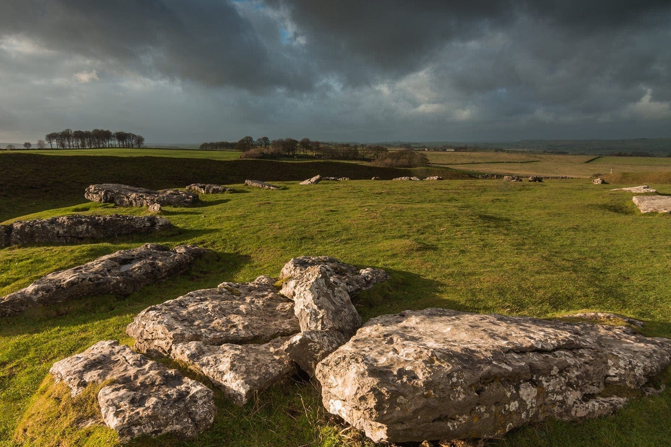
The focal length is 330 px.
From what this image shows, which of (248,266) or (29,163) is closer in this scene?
(248,266)

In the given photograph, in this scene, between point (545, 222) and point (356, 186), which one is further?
point (356, 186)

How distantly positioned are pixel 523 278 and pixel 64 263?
62.4 ft

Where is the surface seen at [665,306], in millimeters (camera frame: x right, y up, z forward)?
(10547, -2707, 11522)

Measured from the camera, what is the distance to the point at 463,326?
7.28 meters

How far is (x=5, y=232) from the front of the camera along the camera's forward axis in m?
16.8

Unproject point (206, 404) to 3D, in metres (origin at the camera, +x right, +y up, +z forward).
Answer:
(-2.36, -3.29, 5.70)

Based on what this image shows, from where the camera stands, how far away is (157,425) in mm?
5135

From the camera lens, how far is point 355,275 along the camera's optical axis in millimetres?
11819

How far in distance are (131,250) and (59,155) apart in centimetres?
6003

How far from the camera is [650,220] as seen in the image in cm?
2309

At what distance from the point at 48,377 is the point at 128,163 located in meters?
58.9

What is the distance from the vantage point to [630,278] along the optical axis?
13904mm

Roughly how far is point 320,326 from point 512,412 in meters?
3.90

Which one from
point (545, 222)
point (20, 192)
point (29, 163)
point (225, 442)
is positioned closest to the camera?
point (225, 442)

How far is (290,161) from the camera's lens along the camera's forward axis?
2997 inches

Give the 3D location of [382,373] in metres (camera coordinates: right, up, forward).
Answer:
(0.72, -2.44, 5.35)

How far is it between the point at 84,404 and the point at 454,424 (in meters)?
6.42

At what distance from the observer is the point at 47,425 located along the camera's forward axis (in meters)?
5.33

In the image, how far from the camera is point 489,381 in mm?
5607

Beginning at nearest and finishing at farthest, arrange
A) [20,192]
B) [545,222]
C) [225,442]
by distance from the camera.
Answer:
[225,442], [545,222], [20,192]

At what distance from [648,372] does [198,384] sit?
896cm

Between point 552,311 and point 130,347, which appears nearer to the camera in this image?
point 130,347
